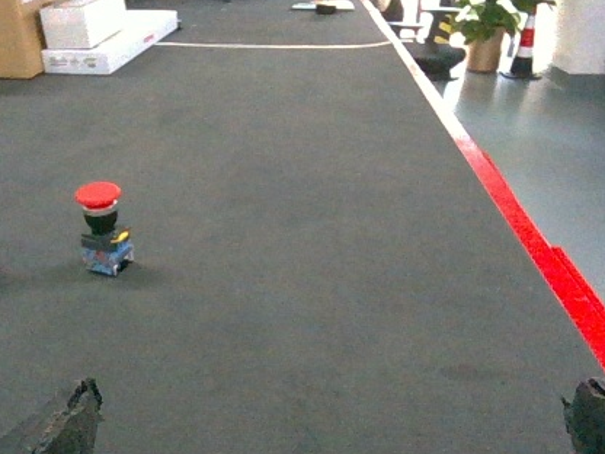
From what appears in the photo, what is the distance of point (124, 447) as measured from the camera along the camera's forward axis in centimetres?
35.5

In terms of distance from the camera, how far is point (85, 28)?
1152 mm

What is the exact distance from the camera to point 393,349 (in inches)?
17.74

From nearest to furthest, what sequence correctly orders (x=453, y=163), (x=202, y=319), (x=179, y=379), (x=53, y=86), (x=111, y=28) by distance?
(x=179, y=379) < (x=202, y=319) < (x=453, y=163) < (x=53, y=86) < (x=111, y=28)

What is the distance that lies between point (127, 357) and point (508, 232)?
0.420 metres

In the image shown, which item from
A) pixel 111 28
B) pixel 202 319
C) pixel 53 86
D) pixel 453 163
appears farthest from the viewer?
pixel 111 28

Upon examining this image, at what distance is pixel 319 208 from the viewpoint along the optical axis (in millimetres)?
675

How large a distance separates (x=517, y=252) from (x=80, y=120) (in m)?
0.692

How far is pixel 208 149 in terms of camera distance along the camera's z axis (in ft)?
2.752

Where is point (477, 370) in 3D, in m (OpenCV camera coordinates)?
(0.129, 0.106, 0.433)

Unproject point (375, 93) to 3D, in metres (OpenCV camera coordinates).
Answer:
(0.133, -0.242, 1.094)

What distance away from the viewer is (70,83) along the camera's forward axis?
112.3cm

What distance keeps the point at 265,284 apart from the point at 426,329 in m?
0.147

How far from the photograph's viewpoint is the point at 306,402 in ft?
1.301

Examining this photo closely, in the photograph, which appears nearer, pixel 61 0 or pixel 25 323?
pixel 25 323

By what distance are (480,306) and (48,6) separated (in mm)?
1068

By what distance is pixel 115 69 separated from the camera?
47.93 inches

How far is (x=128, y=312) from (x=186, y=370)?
3.59 inches

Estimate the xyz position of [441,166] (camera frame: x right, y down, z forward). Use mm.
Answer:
(187, -81, 806)

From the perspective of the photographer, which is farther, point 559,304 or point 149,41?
point 149,41

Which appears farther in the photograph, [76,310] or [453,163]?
[453,163]

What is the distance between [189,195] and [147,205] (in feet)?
0.178

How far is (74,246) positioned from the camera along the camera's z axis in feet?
1.870
